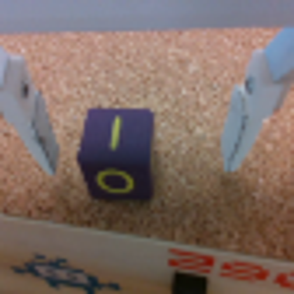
**Find the true width of the purple block. Answer in centimeters.**
3.4 cm

**How far away from the viewer does the cork desk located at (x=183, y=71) sit? Answer in centimeters.**
26.1 cm

**Tell me the distance from the viewpoint to the purple block. Answer in centimeters.**
17.6 cm

**How much distance lies between the purple block located at (x=117, y=152) and the cork desk, point to point? Answer in centimeters.**
11.0 cm

